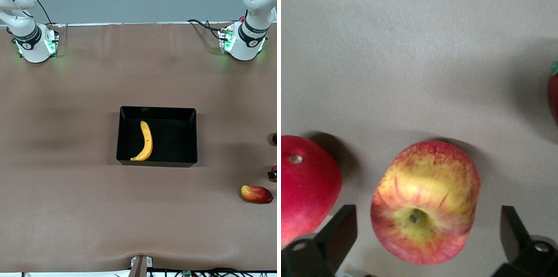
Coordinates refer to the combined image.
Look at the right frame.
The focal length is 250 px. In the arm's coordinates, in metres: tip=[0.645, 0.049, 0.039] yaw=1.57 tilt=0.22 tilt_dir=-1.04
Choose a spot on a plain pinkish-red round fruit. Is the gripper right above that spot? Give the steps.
Plain pinkish-red round fruit: pixel (283, 188)
Going straight down, the gripper lands at: (428, 220)
Offset right in the picture ≈ -0.092 m
Offset up in the picture ≈ 0.024 m
Picture right, in the arm's axes = (cos(yaw), sin(yaw)) = (cos(1.57), sin(1.57)) = (0.001, 1.000)
Picture up, in the arm's axes = (-sin(yaw), cos(yaw)) = (-1.000, 0.001)
Move = offset right × picture right + offset up × picture up = -0.092 × (0.001, 1.000) + 0.024 × (-1.000, 0.001) = (-0.024, -0.092) m
New position = tip + move = (0.645, 0.049) + (-0.024, -0.092) = (0.621, -0.043) m
Distance to move = √((-0.024)² + (-0.092)²) = 0.095 m
Lined up (within 0.02 m)? 0.095 ≥ 0.02, so no
